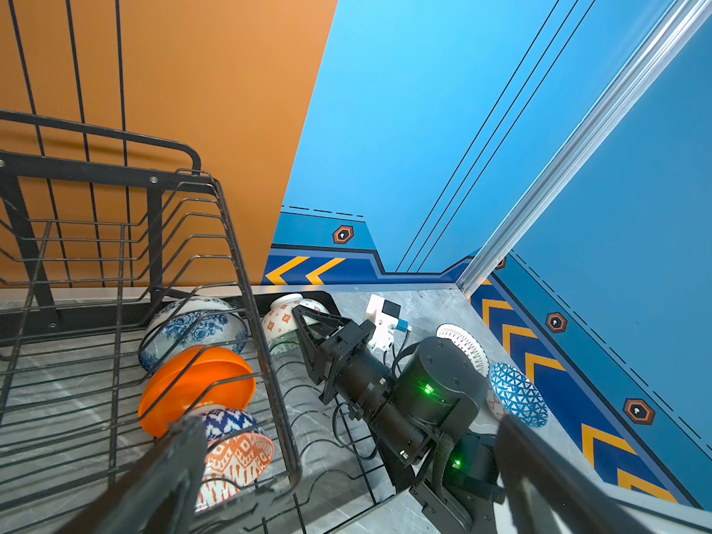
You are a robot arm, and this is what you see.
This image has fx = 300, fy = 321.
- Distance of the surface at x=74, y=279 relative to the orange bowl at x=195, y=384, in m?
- 0.295 metres
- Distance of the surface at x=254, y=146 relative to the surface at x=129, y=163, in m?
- 0.149 metres
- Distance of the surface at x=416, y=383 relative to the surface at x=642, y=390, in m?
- 0.593 metres
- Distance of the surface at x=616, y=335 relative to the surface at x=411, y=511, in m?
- 0.528 metres
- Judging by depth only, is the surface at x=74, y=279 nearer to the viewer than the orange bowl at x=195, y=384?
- nope
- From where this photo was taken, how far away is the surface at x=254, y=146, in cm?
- 40.7 centimetres
